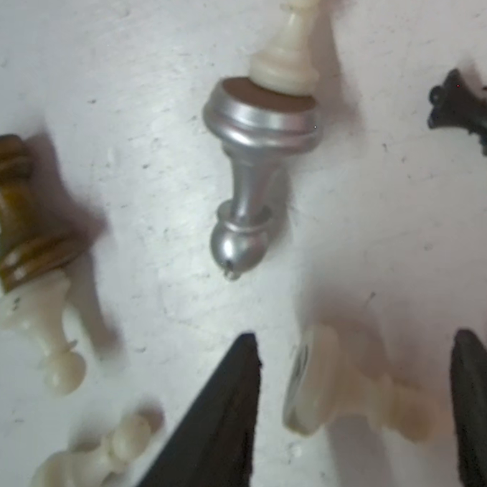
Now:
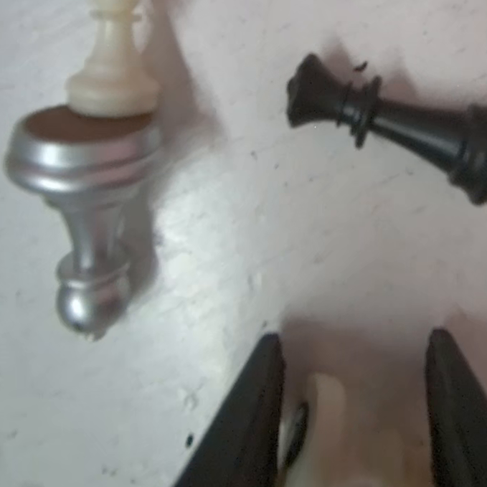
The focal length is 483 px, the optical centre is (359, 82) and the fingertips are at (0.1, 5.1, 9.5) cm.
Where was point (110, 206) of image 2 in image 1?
[276, 166]
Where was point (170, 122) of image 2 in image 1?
[323, 106]
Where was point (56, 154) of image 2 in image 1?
[247, 114]
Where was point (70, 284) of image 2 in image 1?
[227, 226]
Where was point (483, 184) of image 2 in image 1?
out of view
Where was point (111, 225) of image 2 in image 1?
[269, 183]
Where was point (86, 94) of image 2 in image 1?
[267, 70]
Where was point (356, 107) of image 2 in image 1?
out of view
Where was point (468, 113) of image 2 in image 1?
out of view
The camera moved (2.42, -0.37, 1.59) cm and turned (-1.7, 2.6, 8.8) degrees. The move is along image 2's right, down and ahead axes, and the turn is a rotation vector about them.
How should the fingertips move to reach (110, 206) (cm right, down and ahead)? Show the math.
In image 1: (276, 166)
Lens distortion: small
Corrected for the turn = (276, 166) rotated by (1.7, -2.6, -8.8) degrees = (267, 165)
Shift in x = 267 − 110 = 157 px
Pixels from centre = 267 − 359 = -92 px
Depth = (focal length × move right − pixels from centre × move ahead) / shift = (483 × 2.42 − (-92) × 1.59) / 157 = (1168.86 − (-146.28)) / 157 = 1315.14 / 157 = 8.4 cm
Right of the camera ≈ -4.3 cm
Down from the camera ≈ 2.0 cm
Offset = (right, down, depth) − fingertips = (-4.3, 2.0, 8.4) − (0.1, 5.1, 9.5) = (-4.4, -3.1, -1.1) cm
If I closed now, would that point be between the fingertips? no
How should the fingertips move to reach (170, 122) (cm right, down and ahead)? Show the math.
In image 1: (323, 106)
Lens distortion: small
Corrected for the turn = (323, 106) rotated by (1.7, -2.6, -8.8) degrees = (304, 99)
Shift in x = 304 − 170 = 134 px
Pixels from centre = 304 − 359 = -55 px
Depth = (focal length × move right − pixels from centre × move ahead) / shift = (483 × 2.42 − (-55) × 1.59) / 134 = (1168.86 − (-87.45)) / 134 = 1256.31 / 134 = 9.4 cm
Right of the camera = (x − centre x) × depth / focal length = (170 − 359) × 9.4 / 483 = -3.7 cm
Down from the camera = (y − centre y) × depth / focal length = (122 − 82) × 9.4 / 483 = 0.8 cm
Offset = (right, down, depth) − fingertips = (-3.7, 0.8, 9.4) − (0.1, 5.1, 9.5) = (-3.8, -4.3, -0.1) cm
If I closed now, would that point be between the fingertips? no
